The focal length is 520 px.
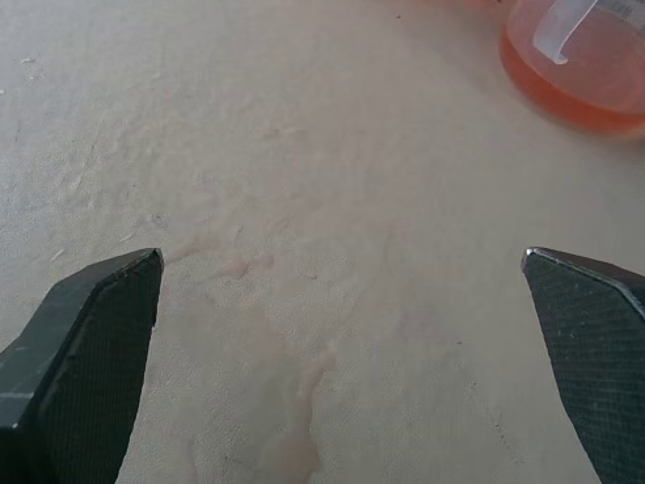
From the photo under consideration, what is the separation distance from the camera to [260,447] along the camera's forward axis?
0.372 ft

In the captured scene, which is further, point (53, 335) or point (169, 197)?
point (169, 197)

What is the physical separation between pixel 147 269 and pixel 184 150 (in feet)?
0.23

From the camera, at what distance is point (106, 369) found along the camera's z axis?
0.07 m

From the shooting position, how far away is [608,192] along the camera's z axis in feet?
0.58

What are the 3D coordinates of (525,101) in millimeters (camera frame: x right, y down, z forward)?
(75, -52, 195)

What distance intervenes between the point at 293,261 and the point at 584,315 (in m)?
0.08

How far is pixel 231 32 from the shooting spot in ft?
0.61

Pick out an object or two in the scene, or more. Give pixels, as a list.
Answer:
- cups (599,25)

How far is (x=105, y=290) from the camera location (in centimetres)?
7.4

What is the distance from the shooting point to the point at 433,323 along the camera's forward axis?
0.14 meters

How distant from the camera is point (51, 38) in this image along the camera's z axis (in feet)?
0.55

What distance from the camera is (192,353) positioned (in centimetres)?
12.2

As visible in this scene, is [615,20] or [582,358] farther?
[615,20]

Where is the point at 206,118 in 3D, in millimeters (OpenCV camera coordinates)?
(-36, -39, 161)

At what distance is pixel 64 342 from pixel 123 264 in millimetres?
24

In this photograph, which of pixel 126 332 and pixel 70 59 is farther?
pixel 70 59

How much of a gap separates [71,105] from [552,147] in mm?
160
